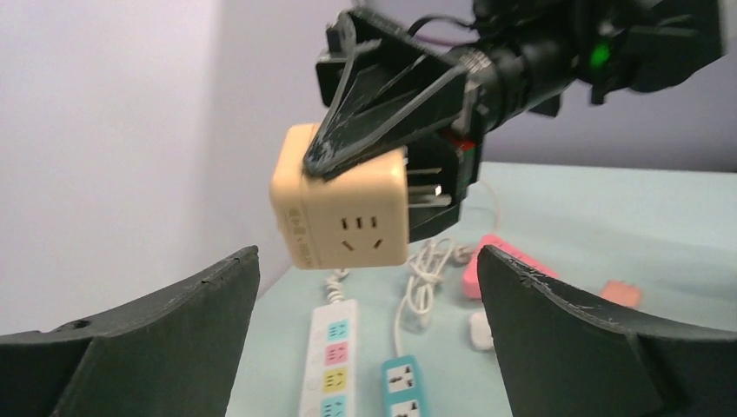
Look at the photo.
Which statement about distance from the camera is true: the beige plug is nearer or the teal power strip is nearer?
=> the beige plug is nearer
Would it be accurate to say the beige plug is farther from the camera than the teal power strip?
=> no
